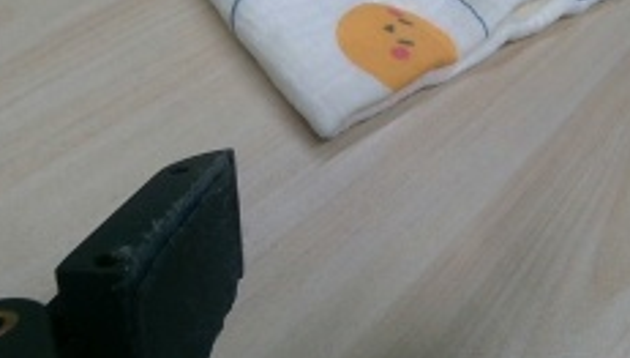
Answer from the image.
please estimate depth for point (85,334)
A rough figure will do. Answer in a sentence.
The image puts point (85,334) at a depth of 70 mm.
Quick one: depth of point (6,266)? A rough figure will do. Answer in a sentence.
The camera is separated from point (6,266) by 140 mm.
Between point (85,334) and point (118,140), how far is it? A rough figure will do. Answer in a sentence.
The vector from point (118,140) to point (85,334) has a length of 96 mm.
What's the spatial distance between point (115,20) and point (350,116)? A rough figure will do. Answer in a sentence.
The actual distance between point (115,20) and point (350,116) is close to 75 mm.
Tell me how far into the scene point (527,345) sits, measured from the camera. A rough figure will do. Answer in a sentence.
The estimated depth of point (527,345) from the camera is 138 mm.
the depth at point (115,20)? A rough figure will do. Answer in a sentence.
Point (115,20) is at a depth of 179 mm.
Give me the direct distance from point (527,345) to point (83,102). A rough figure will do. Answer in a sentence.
The vector from point (527,345) to point (83,102) has a length of 128 mm.
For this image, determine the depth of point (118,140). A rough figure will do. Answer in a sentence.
The depth at point (118,140) is 159 mm.
